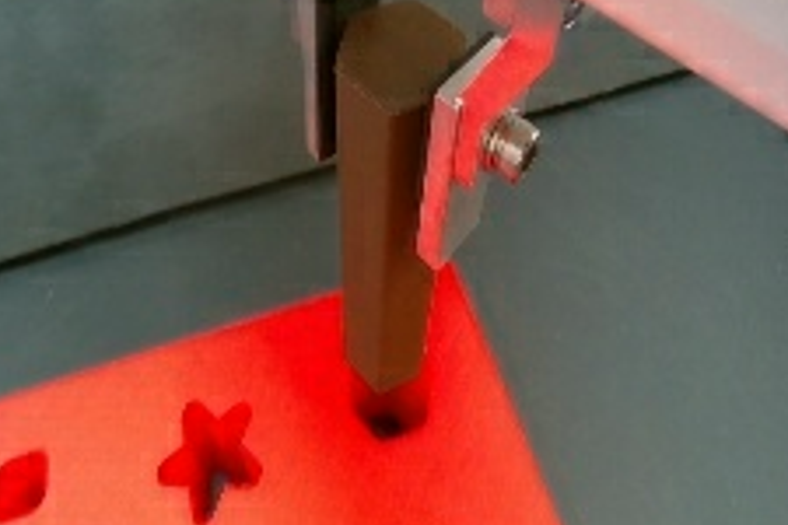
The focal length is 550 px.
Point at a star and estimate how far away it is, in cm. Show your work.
Pixel: (211, 456)
Endpoints: (162, 463), (257, 463)
Span in the image = 257 - 162 = 95 px
Physical span ≈ 3.5 cm
Distance = focal length · physical span / span in the image = 550 · 3.5 / 95 = 20.3 cm
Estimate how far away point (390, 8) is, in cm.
13.7
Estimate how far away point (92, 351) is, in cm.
28.1
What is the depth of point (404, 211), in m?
0.140
